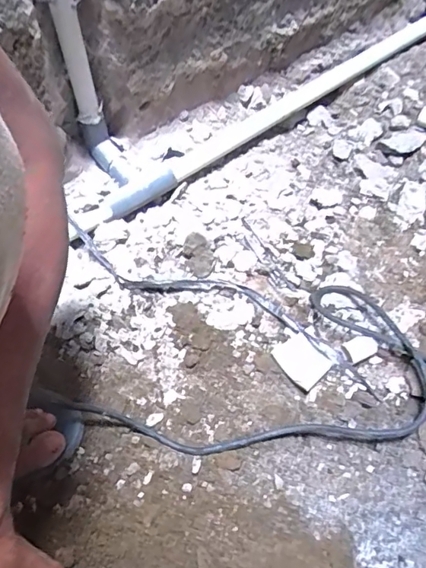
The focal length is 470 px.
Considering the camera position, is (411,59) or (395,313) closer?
(395,313)

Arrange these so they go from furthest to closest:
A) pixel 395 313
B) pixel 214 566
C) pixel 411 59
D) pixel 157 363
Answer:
pixel 411 59
pixel 395 313
pixel 157 363
pixel 214 566

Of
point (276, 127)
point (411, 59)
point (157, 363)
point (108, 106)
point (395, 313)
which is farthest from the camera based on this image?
point (411, 59)

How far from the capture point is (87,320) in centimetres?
56.0

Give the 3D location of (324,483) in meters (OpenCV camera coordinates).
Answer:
(0.115, 0.209, 0.470)

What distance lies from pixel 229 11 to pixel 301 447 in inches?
21.68

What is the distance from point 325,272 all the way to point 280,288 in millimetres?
65

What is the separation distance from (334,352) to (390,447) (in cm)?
12.0

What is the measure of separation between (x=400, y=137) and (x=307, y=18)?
0.224 m

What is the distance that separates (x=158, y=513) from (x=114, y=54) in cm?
52.3

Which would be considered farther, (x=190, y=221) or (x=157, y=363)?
(x=190, y=221)

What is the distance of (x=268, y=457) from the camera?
1.544ft

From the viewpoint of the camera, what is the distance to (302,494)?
0.461 metres

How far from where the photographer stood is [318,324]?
58.5 centimetres

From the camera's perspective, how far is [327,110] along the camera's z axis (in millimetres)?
806

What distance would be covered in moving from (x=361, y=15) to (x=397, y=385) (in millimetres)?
637

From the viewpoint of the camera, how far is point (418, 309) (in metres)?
0.601

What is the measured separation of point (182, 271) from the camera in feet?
1.979

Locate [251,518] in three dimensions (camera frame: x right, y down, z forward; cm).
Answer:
(4.0, 24.2, 45.8)

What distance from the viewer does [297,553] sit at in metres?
0.452

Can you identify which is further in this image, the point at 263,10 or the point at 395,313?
the point at 263,10

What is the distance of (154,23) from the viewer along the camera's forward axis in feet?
1.965

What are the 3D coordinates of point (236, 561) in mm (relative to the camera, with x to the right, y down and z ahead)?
(23, 277, 439)
